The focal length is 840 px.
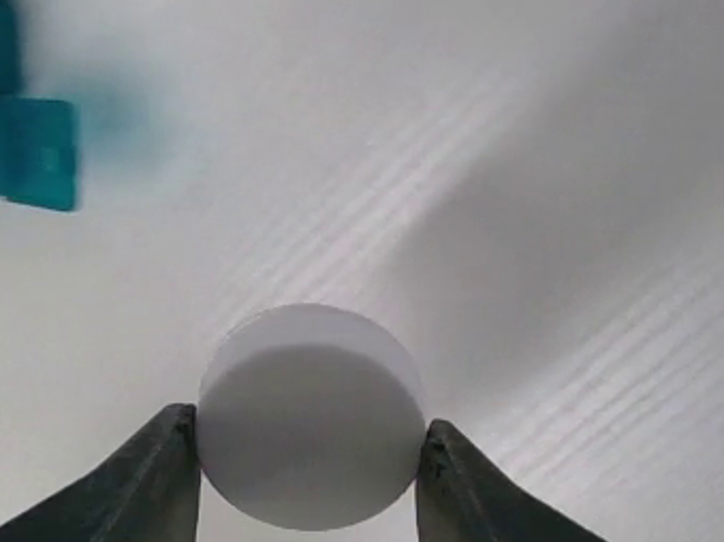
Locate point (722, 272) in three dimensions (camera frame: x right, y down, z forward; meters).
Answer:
(0.092, 0.001, 0.217)

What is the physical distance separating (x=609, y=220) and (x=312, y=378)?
0.388ft

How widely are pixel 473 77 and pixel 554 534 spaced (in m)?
0.153

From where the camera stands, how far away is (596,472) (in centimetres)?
23.4

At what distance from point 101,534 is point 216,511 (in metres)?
0.184

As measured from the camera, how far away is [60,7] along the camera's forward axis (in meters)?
0.243

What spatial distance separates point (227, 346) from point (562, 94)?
12.3cm

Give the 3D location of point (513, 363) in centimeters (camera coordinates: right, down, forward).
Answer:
(4.2, 2.6, 23.3)

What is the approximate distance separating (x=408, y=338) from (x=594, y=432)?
0.189ft

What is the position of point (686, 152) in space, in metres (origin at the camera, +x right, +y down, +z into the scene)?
(0.081, -0.029, 0.214)

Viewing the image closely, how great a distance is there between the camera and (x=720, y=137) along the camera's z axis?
0.694 feet

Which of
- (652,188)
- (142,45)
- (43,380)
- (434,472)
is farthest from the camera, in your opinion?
(43,380)

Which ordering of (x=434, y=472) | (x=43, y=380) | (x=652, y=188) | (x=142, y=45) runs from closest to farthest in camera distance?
(x=434, y=472), (x=652, y=188), (x=142, y=45), (x=43, y=380)

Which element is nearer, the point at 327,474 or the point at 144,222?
the point at 327,474

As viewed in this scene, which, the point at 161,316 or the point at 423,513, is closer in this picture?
the point at 423,513

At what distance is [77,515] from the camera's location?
0.302ft

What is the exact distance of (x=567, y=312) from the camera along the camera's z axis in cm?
22.8

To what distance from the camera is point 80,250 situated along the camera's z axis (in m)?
0.256

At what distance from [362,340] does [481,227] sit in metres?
0.103

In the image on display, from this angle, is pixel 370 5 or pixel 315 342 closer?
pixel 315 342

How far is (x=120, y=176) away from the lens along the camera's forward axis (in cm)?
24.8

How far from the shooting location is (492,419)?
9.35 inches

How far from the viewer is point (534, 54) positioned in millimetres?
217
